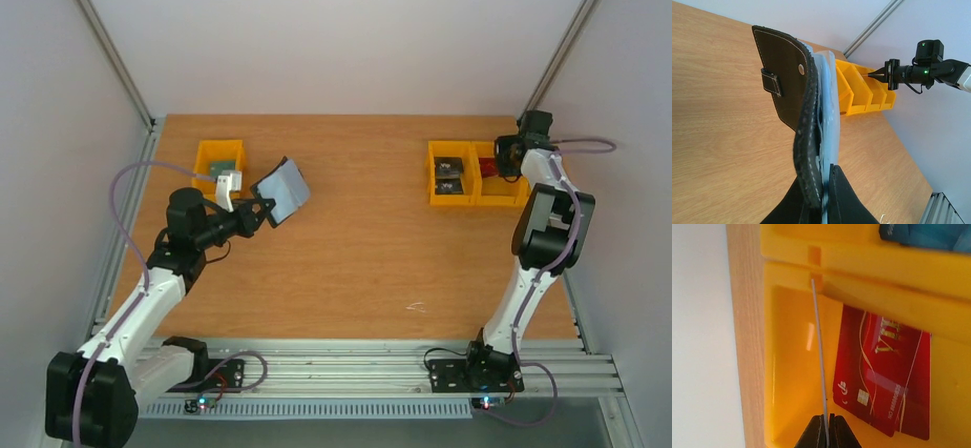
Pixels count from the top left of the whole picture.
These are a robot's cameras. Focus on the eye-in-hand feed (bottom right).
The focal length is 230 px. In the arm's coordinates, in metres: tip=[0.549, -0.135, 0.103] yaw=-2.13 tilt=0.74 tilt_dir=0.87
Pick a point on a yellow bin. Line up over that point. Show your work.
Yellow bin: pixel (788, 361)
Where the gripper would land: (897, 375)
Offset right in the image ≈ -0.043 m
Offset up in the image ≈ 0.013 m
Image right, in the arm's axes = (cos(yaw), sin(yaw)) = (cos(-2.13), sin(-2.13)) = (-0.531, -0.848)
Image up, in the arm's axes = (-sin(yaw), cos(yaw)) = (0.848, -0.531)
Move = offset right × image right + offset up × image up = -0.043 × (-0.531, -0.848) + 0.013 × (0.848, -0.531) = (0.034, 0.030) m
Goal = tip + move = (0.549, -0.135) + (0.034, 0.030) = (0.583, -0.105) m
Distance to move = √(0.034² + 0.030²) = 0.045 m
Lined up before the move (within 0.02 m)? 0.045 ≥ 0.02, so no
